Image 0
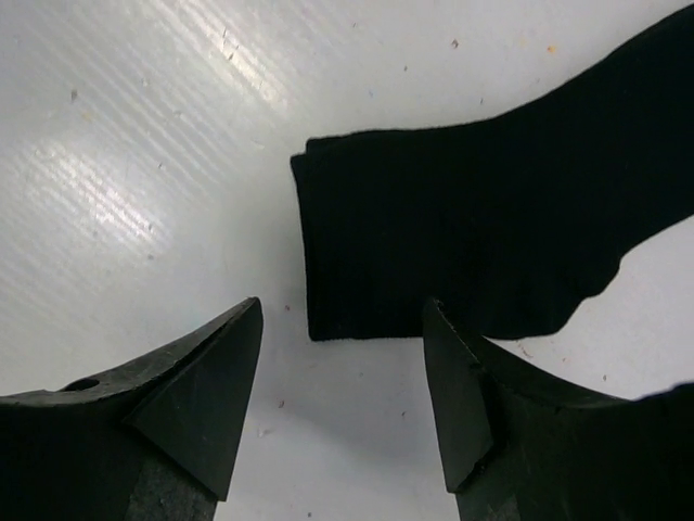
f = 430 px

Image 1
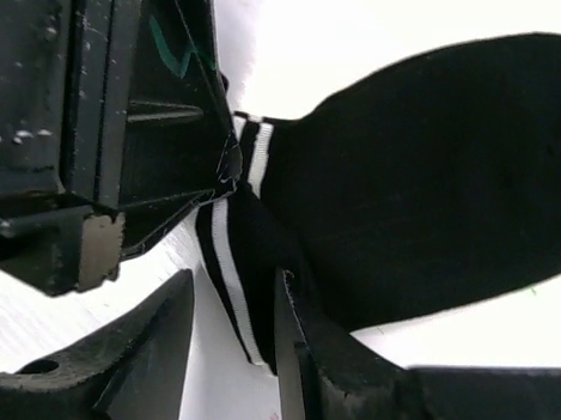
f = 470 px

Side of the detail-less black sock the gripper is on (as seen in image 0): left
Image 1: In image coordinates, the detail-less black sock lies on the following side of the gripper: right.
